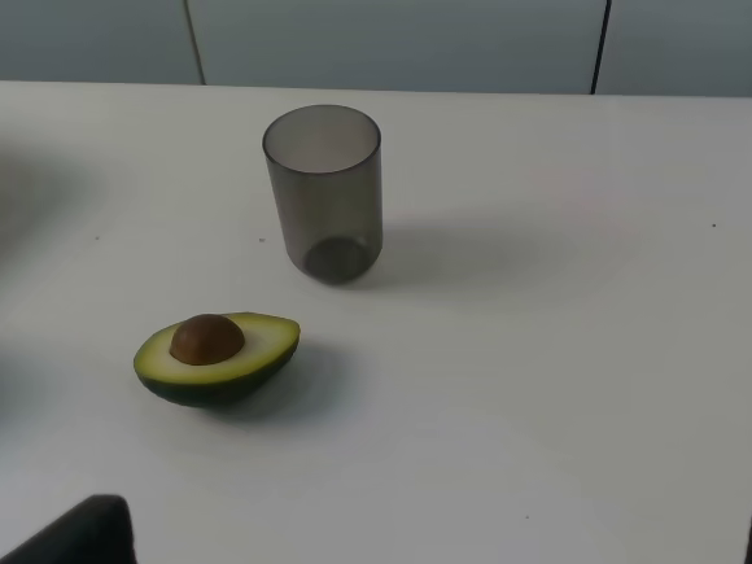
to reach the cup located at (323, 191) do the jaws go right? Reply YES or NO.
NO

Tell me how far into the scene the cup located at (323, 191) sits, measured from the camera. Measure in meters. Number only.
0.443

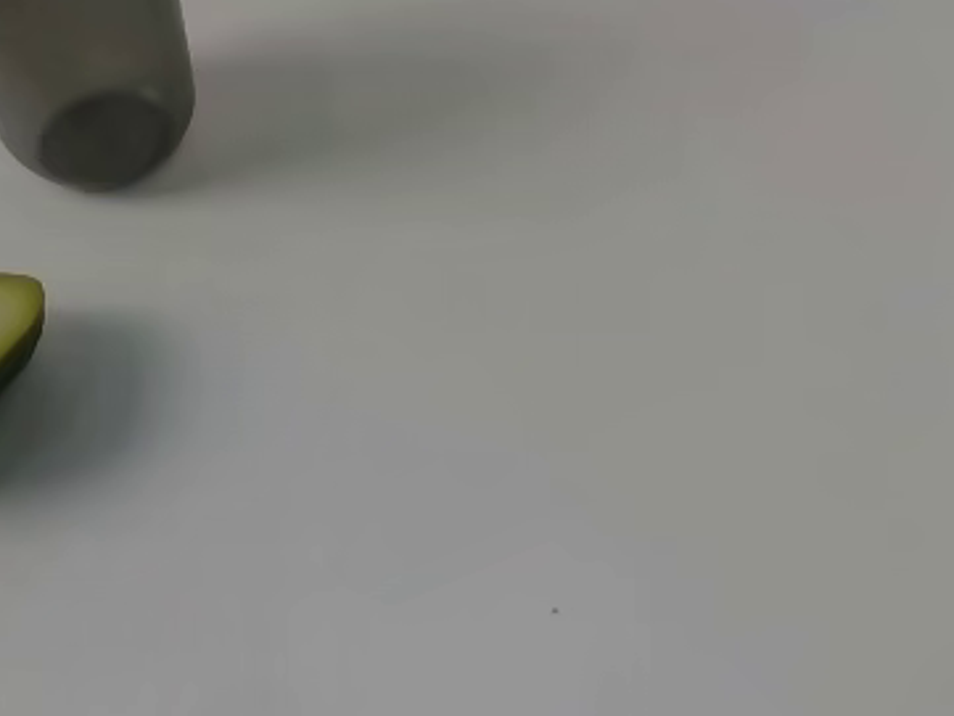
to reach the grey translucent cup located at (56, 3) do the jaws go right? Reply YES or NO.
NO

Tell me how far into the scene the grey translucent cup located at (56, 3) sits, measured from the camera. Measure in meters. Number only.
0.436

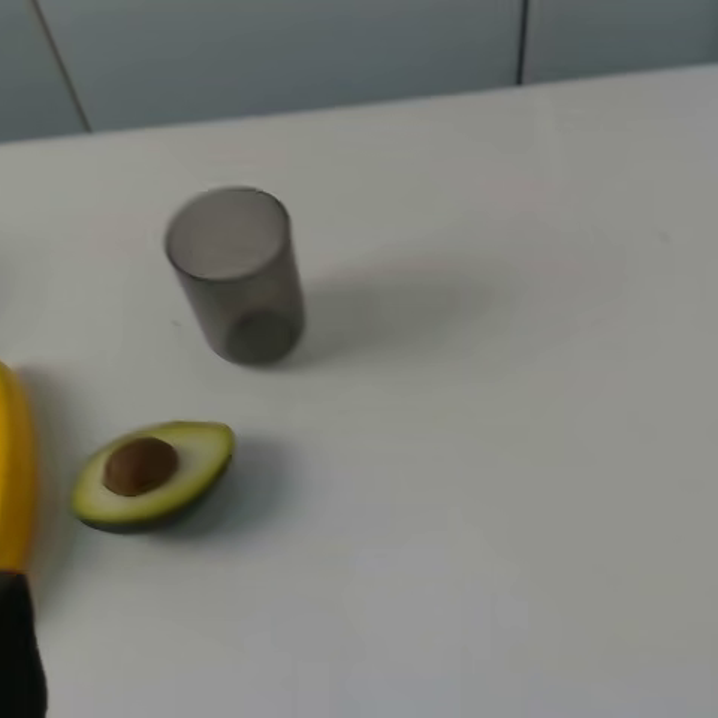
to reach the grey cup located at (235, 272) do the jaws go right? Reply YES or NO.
NO

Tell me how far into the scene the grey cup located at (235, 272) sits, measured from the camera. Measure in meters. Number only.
0.502

